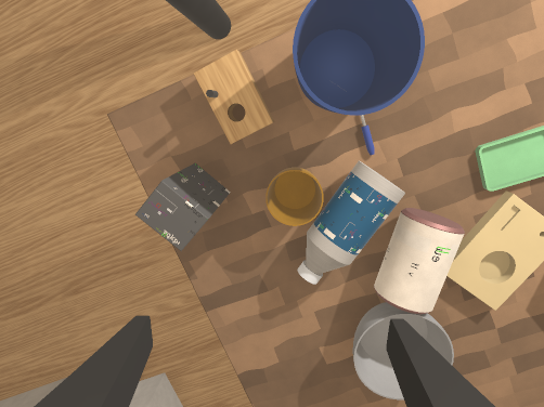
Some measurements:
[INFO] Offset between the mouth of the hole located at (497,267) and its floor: 1.4 cm
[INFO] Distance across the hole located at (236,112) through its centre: 2.1 cm
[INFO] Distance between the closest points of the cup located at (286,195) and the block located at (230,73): 5.4 cm
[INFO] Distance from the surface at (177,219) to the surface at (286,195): 16.2 cm
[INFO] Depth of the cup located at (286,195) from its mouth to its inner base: 5.2 cm
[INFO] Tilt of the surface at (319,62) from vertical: 90°
